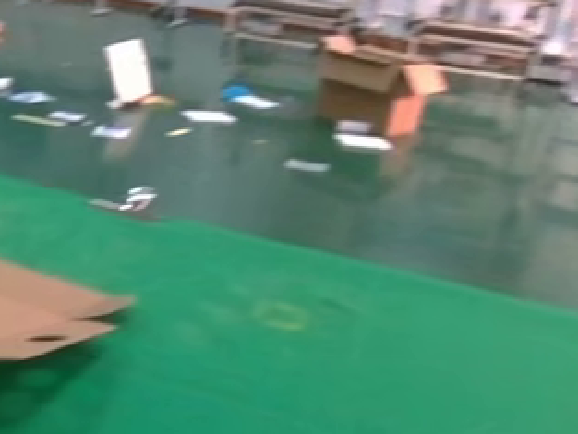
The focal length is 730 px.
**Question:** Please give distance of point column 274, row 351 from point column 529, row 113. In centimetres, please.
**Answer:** 533.6 cm

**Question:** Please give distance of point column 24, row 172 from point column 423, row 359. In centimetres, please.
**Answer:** 280.6 cm

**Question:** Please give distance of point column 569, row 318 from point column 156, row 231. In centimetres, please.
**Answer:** 38.8 cm

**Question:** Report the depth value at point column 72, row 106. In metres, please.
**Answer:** 4.080 m

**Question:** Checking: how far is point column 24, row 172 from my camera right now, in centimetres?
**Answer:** 305.7 cm

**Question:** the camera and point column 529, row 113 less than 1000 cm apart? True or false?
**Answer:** True

